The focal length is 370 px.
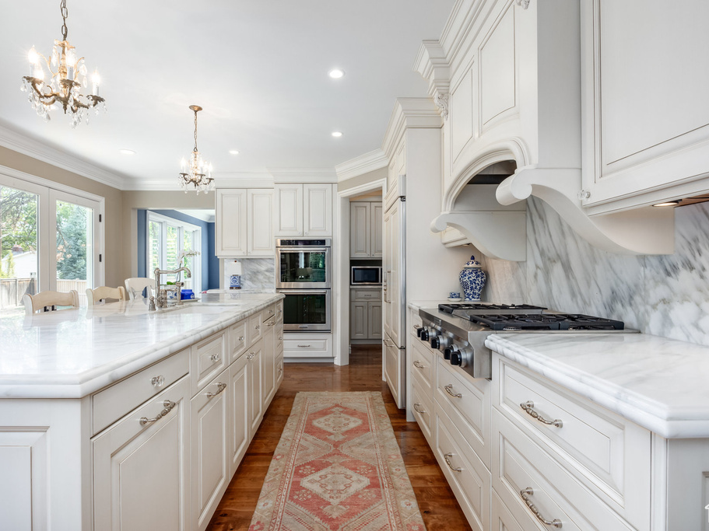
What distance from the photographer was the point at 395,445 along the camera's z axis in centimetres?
247

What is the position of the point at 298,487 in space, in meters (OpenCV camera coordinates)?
(-0.30, 1.19, 1.97)

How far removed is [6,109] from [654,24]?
4295 mm

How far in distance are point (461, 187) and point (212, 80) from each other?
1897 mm

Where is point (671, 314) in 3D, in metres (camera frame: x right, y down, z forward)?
(1.05, 0.16, 1.27)

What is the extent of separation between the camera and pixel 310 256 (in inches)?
192

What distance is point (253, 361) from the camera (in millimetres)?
2377

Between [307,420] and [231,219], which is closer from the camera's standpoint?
[307,420]

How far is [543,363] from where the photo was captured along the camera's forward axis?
3.25ft

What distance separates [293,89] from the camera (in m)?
2.74

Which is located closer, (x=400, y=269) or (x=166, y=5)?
(x=166, y=5)

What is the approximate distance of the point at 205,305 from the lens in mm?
2548

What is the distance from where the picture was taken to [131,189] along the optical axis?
5.50m

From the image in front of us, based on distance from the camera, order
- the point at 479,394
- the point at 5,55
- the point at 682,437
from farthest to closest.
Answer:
the point at 5,55 → the point at 479,394 → the point at 682,437

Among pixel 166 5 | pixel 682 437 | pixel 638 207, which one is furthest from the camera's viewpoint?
pixel 166 5

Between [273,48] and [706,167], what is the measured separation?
2.17m

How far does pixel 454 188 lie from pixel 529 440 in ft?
4.56

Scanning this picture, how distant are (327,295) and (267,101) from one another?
2.58 metres

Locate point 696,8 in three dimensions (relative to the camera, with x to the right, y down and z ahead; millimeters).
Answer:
(766, -578, 859)

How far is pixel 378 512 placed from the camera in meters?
1.77

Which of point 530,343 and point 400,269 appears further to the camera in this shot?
point 400,269

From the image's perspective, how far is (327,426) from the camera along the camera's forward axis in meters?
2.76

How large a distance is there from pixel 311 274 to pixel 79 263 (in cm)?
303
